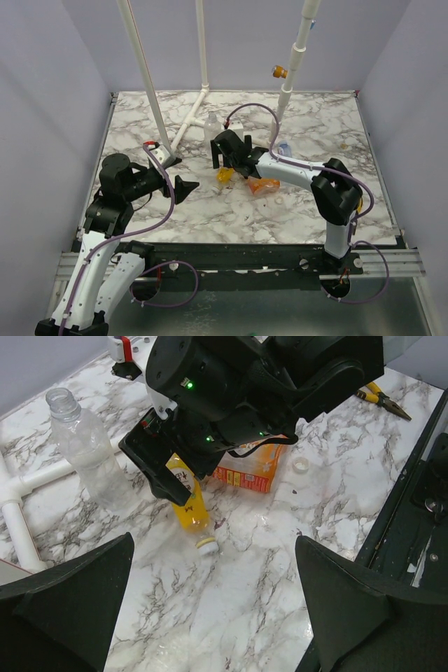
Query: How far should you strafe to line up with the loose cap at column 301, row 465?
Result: 0.148 meters right
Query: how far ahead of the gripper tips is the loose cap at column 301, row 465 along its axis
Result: 0.309 meters
